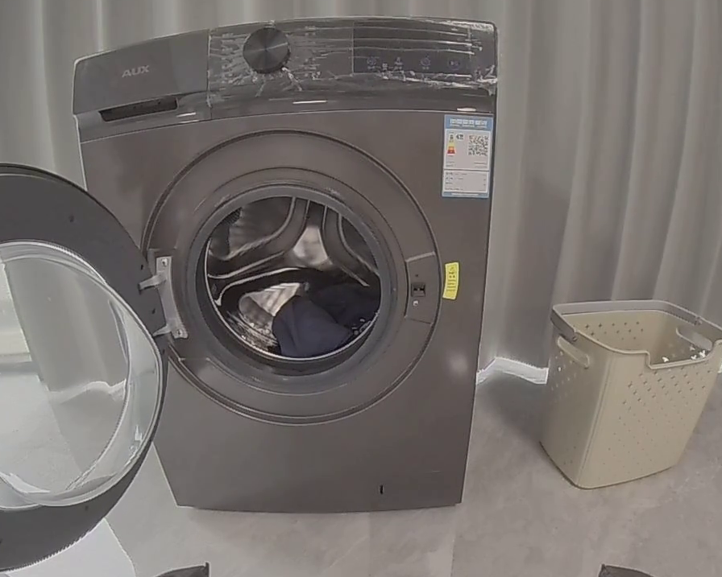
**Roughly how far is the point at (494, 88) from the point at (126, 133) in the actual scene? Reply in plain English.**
It's about 0.496m.

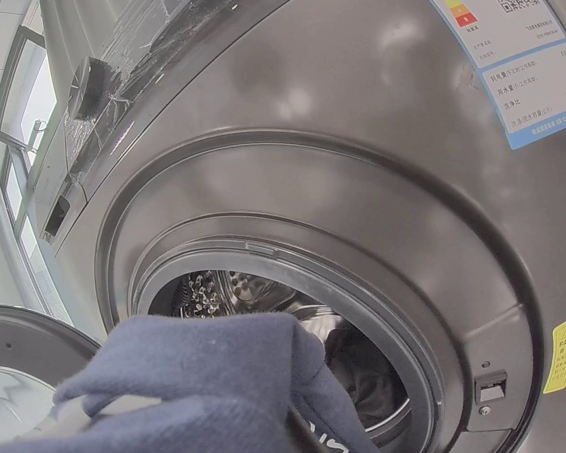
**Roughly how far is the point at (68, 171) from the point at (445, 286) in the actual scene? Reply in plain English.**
It's about 0.333m.

